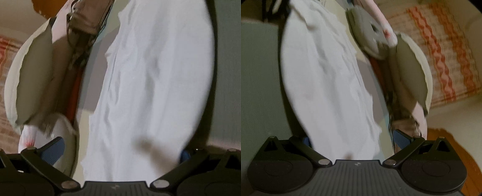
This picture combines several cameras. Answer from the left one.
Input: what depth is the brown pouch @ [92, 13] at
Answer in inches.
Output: roughly 21.8 inches
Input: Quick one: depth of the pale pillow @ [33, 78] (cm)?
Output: roughly 48.5 centimetres
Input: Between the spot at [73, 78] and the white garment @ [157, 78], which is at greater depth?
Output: the spot at [73, 78]
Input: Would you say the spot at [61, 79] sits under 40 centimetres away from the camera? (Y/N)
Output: N
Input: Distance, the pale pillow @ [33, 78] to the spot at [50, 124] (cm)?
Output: roughly 17.5 centimetres
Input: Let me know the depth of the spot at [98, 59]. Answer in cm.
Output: roughly 46.1 centimetres
